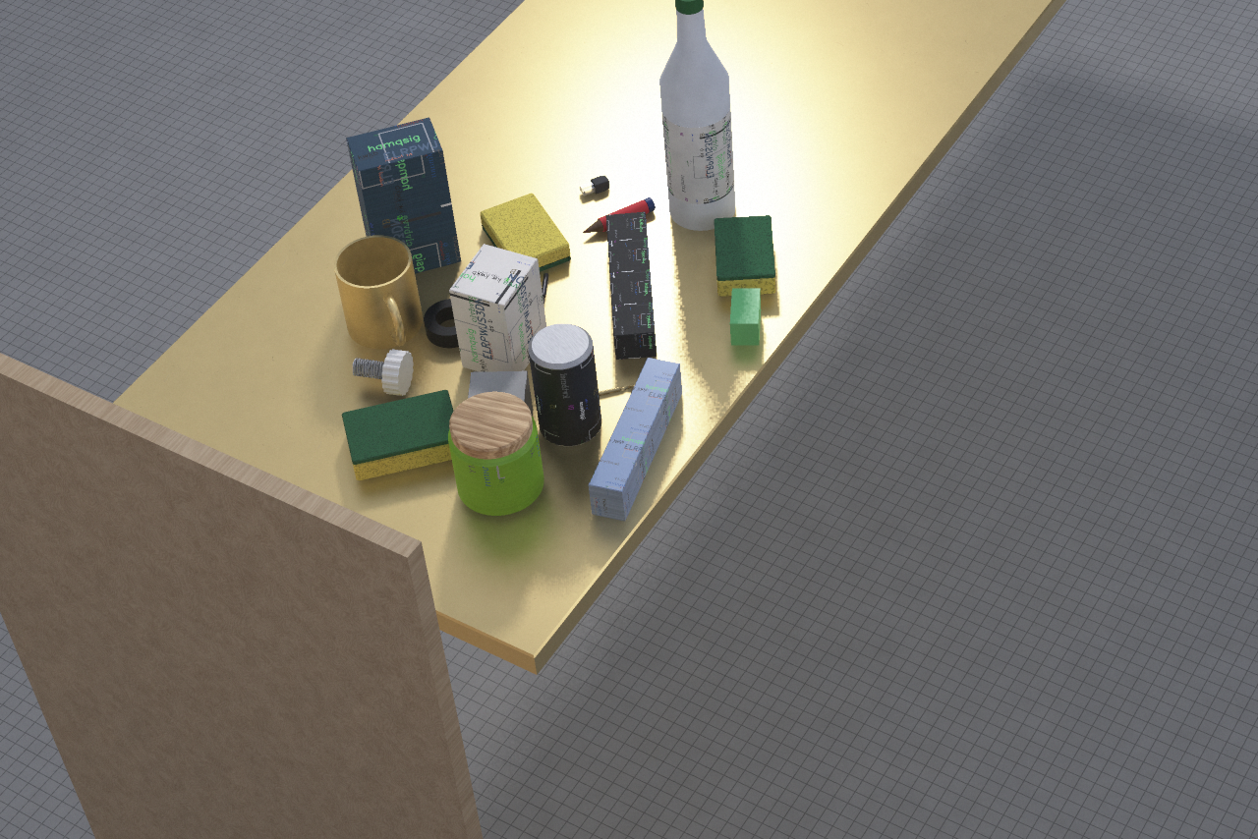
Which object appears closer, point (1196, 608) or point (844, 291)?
point (1196, 608)

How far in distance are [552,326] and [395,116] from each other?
6.244 ft

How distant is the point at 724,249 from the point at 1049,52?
180.0cm

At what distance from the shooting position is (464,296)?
2447mm

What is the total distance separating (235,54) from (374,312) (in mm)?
1985

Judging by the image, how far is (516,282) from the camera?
2450mm

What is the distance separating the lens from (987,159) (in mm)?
4014

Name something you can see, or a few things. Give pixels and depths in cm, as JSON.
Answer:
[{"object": "sponge", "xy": [744, 254], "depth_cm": 258.1}, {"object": "box", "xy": [497, 309], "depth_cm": 243.8}]

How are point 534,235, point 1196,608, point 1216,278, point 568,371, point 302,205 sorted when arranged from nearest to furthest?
1. point 568,371
2. point 534,235
3. point 1196,608
4. point 1216,278
5. point 302,205

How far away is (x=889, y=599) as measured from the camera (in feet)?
11.049

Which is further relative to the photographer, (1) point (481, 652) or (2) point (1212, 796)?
(1) point (481, 652)

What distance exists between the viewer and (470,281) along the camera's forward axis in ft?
8.059

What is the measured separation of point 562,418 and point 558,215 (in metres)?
0.370

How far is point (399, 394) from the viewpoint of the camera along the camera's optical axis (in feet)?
8.175

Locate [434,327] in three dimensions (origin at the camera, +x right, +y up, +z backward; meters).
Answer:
(-0.211, 0.100, -2.552)

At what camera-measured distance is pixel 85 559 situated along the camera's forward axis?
2.300 meters

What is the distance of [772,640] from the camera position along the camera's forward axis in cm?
333.2

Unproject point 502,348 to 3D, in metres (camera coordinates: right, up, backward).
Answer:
(-0.133, 0.075, -2.479)
